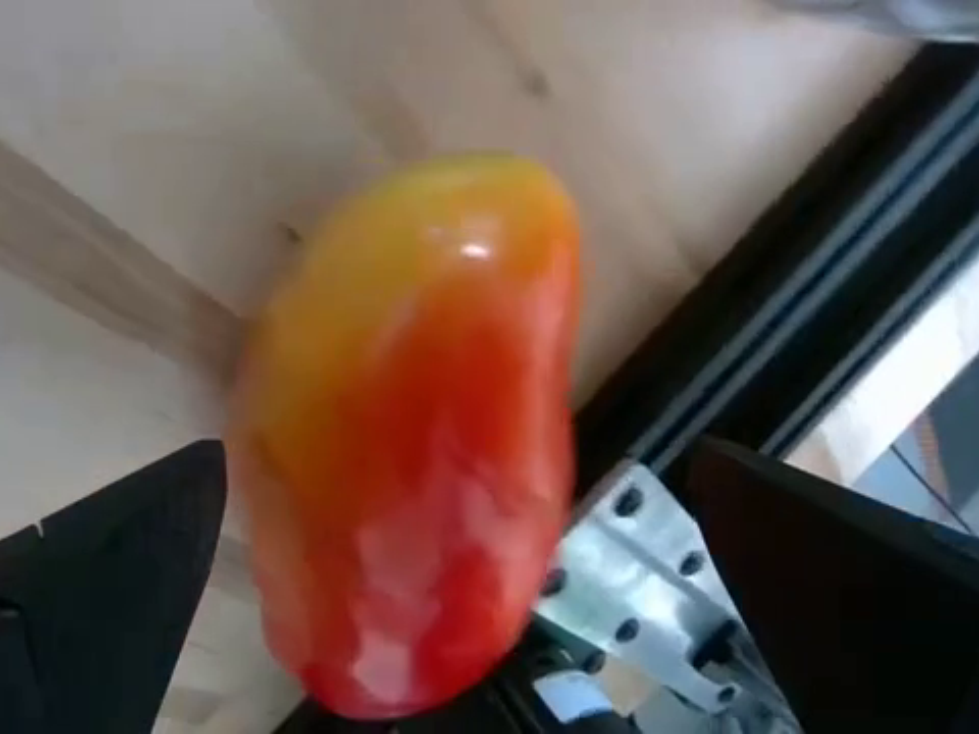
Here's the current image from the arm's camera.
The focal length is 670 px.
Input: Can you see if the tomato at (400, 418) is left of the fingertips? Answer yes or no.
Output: yes
